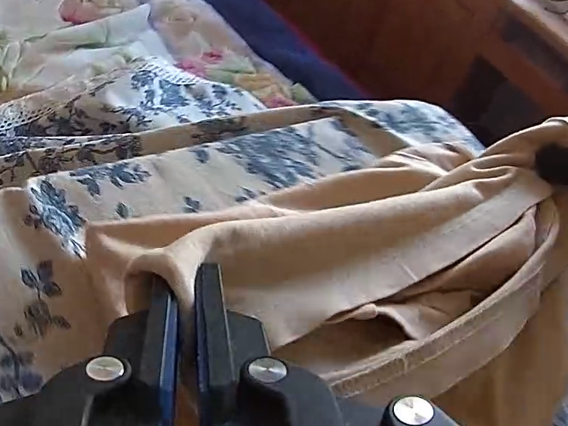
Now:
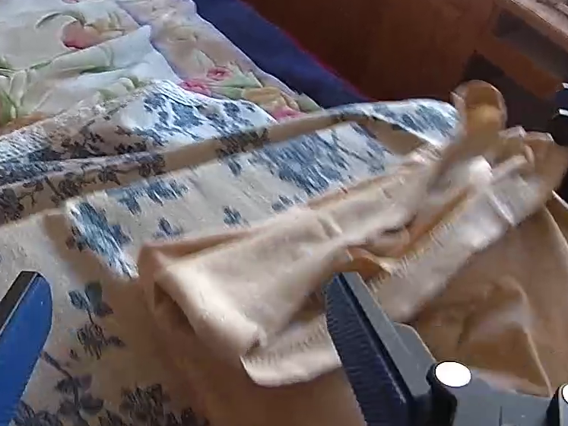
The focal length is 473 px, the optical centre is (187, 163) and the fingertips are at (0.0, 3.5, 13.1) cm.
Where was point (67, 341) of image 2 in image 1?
[14, 317]
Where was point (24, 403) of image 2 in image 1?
out of view
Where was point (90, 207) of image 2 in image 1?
[50, 186]
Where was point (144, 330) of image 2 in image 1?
[90, 313]
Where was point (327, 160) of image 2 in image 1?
[298, 154]
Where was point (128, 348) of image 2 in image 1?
[72, 329]
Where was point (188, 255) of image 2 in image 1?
[133, 239]
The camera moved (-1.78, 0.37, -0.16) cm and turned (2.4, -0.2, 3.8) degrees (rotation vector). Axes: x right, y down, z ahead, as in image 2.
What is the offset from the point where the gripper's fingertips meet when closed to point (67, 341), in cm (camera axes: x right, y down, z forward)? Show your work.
Same point in image 1: (14, 317)
Lens distortion: too large to triangulate
Estimated depth ≈ 17.6 cm
Right of the camera ≈ -4.8 cm
Down from the camera ≈ 7.1 cm
From the fingertips = (right, down, depth) - fingertips = (-4.8, 7.1, 17.6) - (0.0, 3.5, 13.1) = (-4.8, 3.6, 4.5) cm
Between the fingers? no
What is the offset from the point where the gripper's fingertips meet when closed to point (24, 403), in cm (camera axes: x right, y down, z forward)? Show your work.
Same point in image 1: out of view, so can't triangulate
Estimated depth ≈ 15.4 cm
Right of the camera ≈ -6.1 cm
Down from the camera ≈ 9.0 cm
From the fingertips = (right, down, depth) - fingertips = (-6.1, 9.0, 15.4) - (0.0, 3.5, 13.1) = (-6.1, 5.5, 2.3) cm
Between the fingers? no
